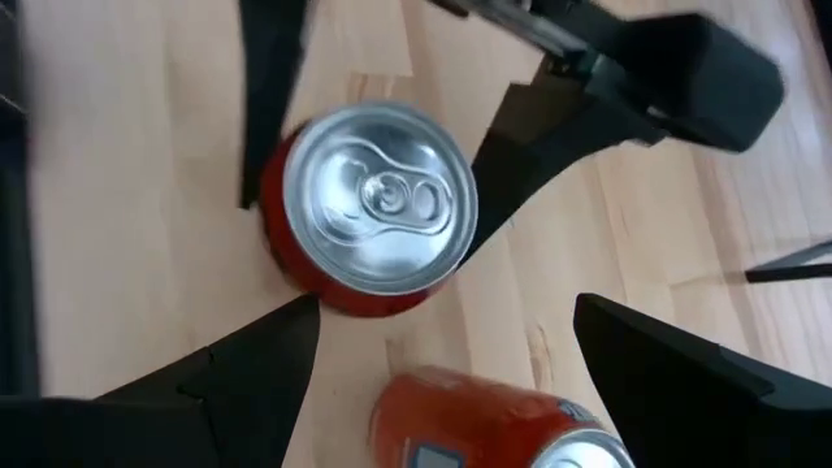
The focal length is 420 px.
How far are the fingers' ends from the red can at (455, 420)? Give it in mm. A rough figure will do. Tell me briefly.
Answer: Something like 62 millimetres.
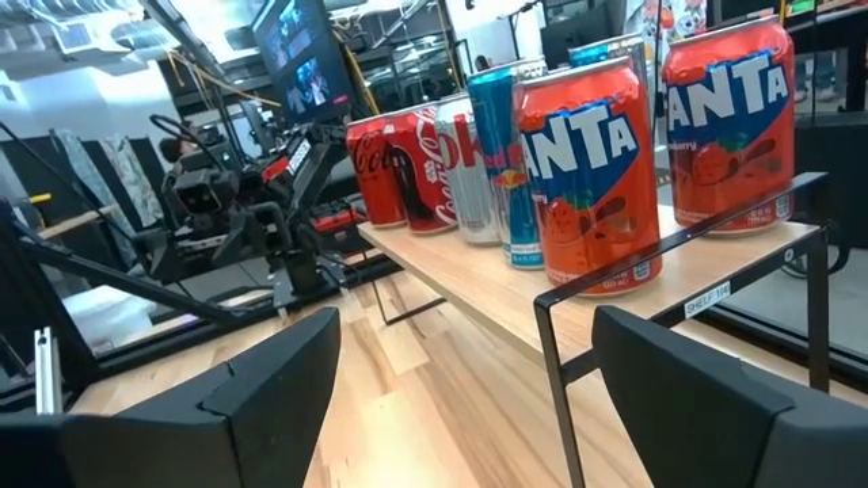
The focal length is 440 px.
How far are the fingers' ends from the red fanta can at (727, 69)? Give it in mm. A rough figure will do. Tell me briefly.
Answer: Something like 230 millimetres.
